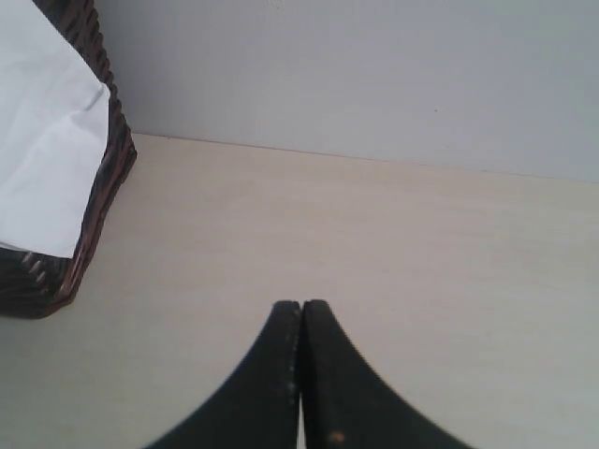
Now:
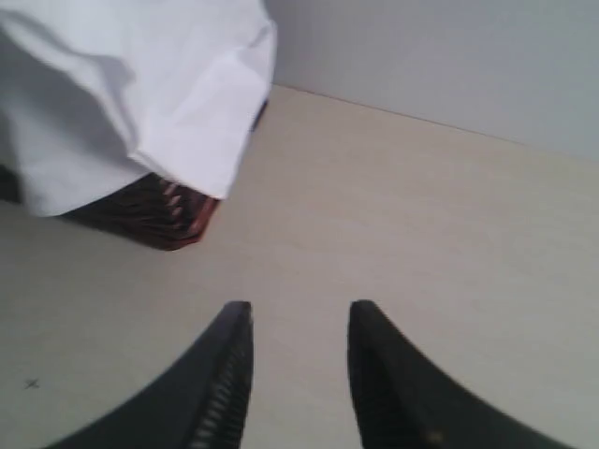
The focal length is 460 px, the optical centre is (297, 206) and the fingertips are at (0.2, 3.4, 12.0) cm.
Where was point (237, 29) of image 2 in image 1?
[68, 95]
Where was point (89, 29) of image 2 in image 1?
out of view
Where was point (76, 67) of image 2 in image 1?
out of view
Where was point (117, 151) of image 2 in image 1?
out of view
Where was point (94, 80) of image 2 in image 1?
out of view
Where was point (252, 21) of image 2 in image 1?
[84, 86]
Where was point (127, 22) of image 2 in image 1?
out of view
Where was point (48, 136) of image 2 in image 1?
out of view
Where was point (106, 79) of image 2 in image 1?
out of view
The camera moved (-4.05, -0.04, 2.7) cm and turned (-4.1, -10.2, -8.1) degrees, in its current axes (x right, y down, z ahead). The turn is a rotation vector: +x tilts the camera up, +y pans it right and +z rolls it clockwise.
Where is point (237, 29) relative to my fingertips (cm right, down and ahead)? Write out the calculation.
In image 1: (68, 95)
Lens distortion: small
Without the rotation = (68, 95) rotated by (4.1, 10.2, 8.1) degrees = (178, 44)
Shift in x = 178 − 237 = -59 px
Pixels from centre = 178 − 297 = -119 px
Depth = (focal length × move right − pixels from centre × move ahead) ÷ shift = (460 × (-4.05) − (-119) × 2.7) ÷ (-59) = (-1863 − (-321.3)) ÷ (-59) = -1541.7 ÷ (-59) = 26.1 cm
Right of the camera = (x − centre x) × depth ÷ focal length = (237 − 297) × 26.1 ÷ 460 = -3.4 cm
Down from the camera = (y − centre y) × depth ÷ focal length = (29 − 206) × 26.1 ÷ 460 = -10.0 cm
From the fingertips = (right, down, depth) − fingertips = (-3.4, -10.0, 26.1) − (0.2, 3.4, 12.0) = (-3.6, -13.4, 14.1) cm
Between the fingers? no
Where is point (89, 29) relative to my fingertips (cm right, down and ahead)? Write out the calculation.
In image 1: out of view, so can't triangulate
Estimated depth ≈ 17.9 cm
Right of the camera = (x − centre x) × depth ÷ focal length = (89 − 297) × 17.9 ÷ 460 = -8.1 cm
Down from the camera = (y − centre y) × depth ÷ focal length = (29 − 206) × 17.9 ÷ 460 = -6.9 cm
From the fingertips = (right, down, depth) − fingertips = (-8.1, -6.9, 17.9) − (0.2, 3.4, 12.0) = (-8.3, -10.3, 5.9) cm
Between the fingers? no
